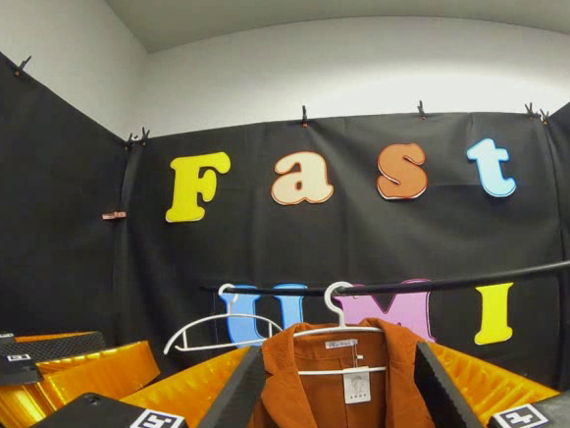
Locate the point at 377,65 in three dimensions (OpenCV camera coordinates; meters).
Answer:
(0.517, -1.003, 1.605)

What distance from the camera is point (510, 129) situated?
1072 mm

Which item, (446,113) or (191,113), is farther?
(191,113)

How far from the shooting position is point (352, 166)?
45.01 inches

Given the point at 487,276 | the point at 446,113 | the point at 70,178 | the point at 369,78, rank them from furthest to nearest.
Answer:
the point at 369,78
the point at 446,113
the point at 70,178
the point at 487,276

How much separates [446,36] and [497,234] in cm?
164.3

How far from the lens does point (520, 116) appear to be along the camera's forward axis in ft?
3.565

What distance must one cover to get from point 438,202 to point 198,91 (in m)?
1.551

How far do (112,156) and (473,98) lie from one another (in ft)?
6.110

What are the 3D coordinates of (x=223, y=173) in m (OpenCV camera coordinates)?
(-0.244, -0.176, 1.197)

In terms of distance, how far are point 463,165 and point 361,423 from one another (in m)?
1.057

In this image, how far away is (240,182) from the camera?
3.869ft

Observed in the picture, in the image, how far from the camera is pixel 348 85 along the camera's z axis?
1585 mm

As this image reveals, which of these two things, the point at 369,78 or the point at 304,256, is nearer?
the point at 304,256

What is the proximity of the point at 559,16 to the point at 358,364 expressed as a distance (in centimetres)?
309.5

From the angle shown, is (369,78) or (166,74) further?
(166,74)

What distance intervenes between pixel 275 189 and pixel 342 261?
0.385m

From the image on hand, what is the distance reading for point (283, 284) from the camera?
3.511 ft

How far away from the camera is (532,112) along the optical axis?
108.2 centimetres

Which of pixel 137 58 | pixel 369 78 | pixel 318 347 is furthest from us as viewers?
pixel 137 58

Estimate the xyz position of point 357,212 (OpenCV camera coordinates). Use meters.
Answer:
(0.257, -0.005, 1.090)

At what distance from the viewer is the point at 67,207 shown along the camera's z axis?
2.955ft

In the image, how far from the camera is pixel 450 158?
1073 mm
